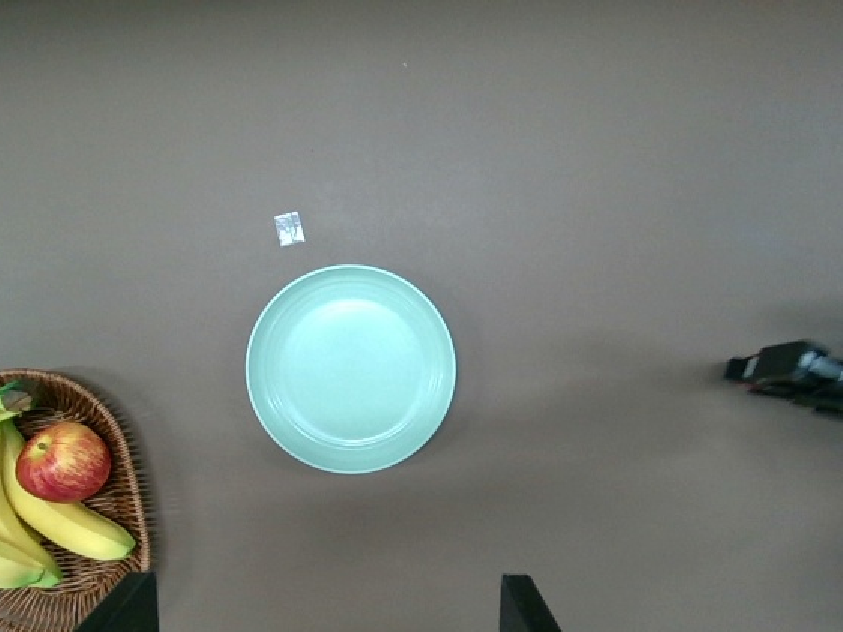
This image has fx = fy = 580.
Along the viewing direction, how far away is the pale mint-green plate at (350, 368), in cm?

around 56.7cm

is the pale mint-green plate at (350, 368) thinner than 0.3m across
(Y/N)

Y

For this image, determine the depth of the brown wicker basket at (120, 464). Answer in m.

around 0.570m

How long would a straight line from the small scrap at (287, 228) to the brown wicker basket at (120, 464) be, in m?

around 0.283m

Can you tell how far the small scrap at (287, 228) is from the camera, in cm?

around 56.0cm

